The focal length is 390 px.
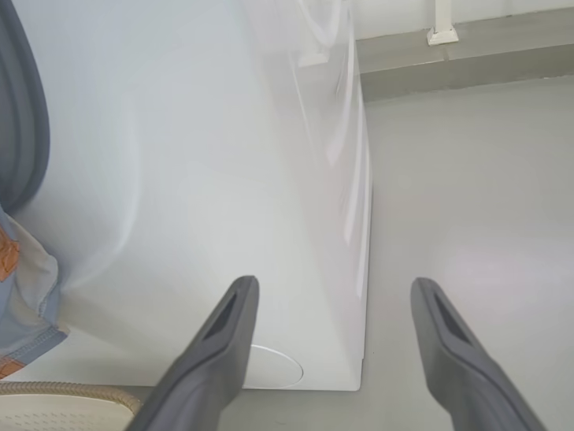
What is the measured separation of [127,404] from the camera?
35.1 cm

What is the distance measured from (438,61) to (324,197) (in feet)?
2.585

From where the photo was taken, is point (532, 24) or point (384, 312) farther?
point (532, 24)

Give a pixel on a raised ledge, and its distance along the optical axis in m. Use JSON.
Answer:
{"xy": [568, 53], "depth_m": 0.842}

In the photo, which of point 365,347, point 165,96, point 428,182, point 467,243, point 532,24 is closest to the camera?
point 165,96

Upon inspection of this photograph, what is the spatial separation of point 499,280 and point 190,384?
21.11 inches

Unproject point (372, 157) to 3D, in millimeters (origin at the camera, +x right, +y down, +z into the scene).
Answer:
(181, -122, 819)

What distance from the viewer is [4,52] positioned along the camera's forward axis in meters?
0.240

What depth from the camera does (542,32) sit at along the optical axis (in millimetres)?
914

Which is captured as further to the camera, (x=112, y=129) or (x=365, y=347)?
(x=365, y=347)

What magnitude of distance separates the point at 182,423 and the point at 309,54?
0.284 metres

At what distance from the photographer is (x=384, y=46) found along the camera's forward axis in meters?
1.093

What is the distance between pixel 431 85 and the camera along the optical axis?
963 mm

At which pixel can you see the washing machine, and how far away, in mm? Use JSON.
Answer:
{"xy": [198, 140], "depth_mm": 231}

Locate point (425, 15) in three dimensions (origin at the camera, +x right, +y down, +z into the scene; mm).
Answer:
(375, -539, 1057)

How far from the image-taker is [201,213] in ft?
0.882

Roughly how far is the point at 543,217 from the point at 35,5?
25.34 inches

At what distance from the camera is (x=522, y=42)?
0.897 meters

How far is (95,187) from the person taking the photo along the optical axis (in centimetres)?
30.0
